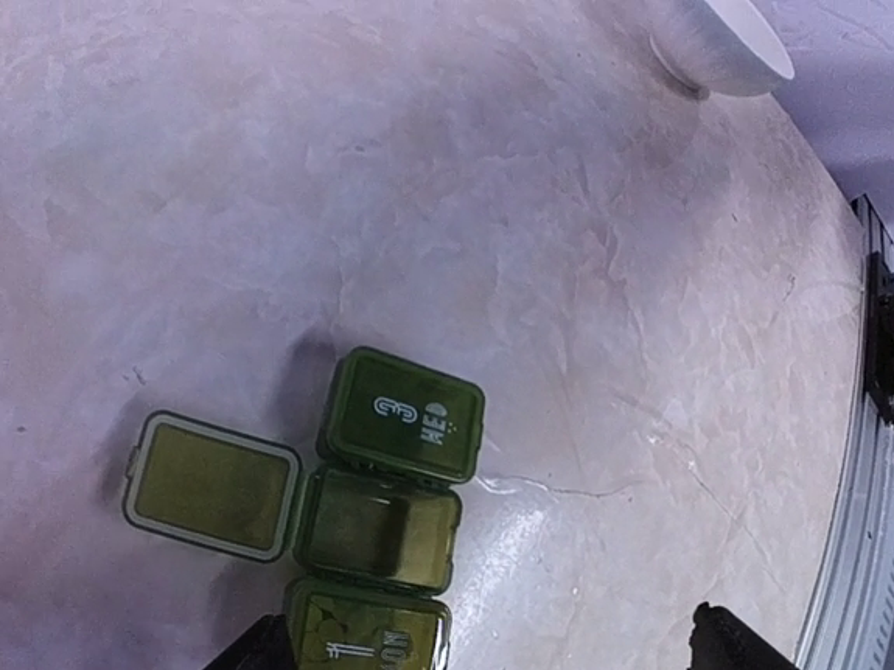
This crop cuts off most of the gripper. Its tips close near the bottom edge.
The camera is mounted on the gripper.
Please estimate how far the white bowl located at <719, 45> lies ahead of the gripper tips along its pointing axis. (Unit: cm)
26.9

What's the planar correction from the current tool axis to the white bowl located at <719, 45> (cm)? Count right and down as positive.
(14.1, -14.5)

